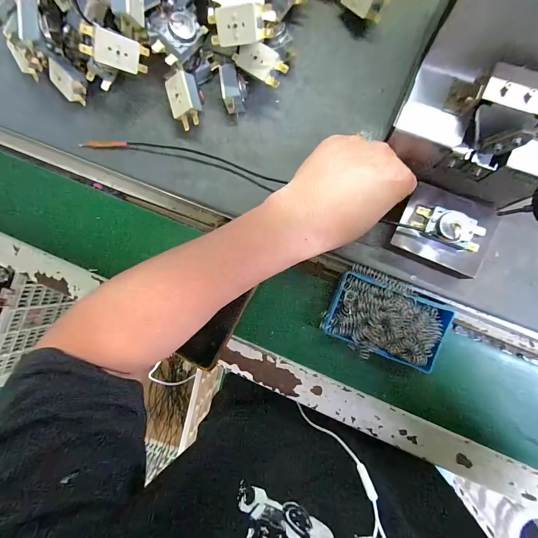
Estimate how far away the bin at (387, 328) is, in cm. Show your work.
Endpoints: (330, 302), (440, 345)
Physical size ~ 12.3 cm
Size in pixels = sqrt((440 - 330)**2 + (345 - 302)**2) = 118 px
Focal length ~ 290 px
Distance from the camera = focal length * physical size / size in pixels = 290 * 12.3 / 118 = 30.2 cm
